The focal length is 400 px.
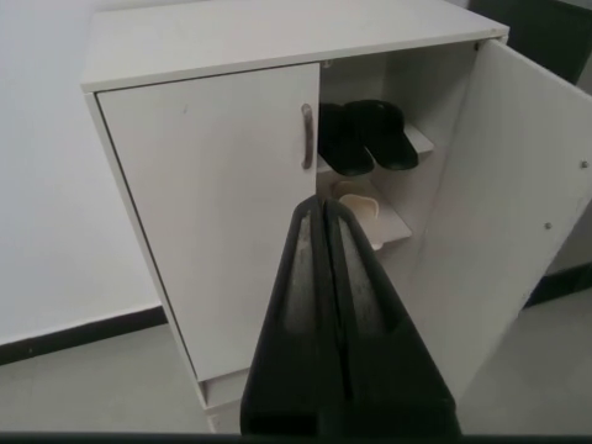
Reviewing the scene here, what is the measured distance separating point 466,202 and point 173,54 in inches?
18.95

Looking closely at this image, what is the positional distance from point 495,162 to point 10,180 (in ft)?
2.62

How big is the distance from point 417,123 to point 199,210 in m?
0.44

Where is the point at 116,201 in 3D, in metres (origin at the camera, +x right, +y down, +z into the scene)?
(-0.356, -0.041, 0.799)

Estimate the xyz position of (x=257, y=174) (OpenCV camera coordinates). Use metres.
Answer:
(-0.051, -0.062, 0.526)

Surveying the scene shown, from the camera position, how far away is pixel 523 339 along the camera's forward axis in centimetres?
106.5

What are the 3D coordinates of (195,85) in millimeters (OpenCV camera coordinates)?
(-106, -143, 425)

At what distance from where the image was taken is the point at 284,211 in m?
0.58

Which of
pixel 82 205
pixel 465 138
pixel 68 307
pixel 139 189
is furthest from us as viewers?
pixel 68 307

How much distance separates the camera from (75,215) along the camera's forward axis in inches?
31.23

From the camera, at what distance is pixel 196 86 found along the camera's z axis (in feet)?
1.40

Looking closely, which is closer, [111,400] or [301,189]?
[301,189]

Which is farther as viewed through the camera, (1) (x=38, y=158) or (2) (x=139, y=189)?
(1) (x=38, y=158)

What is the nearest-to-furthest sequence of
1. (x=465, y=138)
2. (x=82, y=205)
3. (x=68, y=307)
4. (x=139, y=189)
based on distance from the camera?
(x=139, y=189), (x=465, y=138), (x=82, y=205), (x=68, y=307)

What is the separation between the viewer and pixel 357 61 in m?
0.78

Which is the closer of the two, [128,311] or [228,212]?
[228,212]

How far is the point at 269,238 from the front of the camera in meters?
0.61

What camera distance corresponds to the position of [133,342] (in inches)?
40.35

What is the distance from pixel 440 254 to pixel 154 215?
0.51 m

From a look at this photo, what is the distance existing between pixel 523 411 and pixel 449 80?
2.572 feet

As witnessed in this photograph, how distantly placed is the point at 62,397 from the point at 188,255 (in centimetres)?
63.8

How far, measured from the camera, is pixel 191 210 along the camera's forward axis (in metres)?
0.53

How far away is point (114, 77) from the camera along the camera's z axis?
39.5 cm
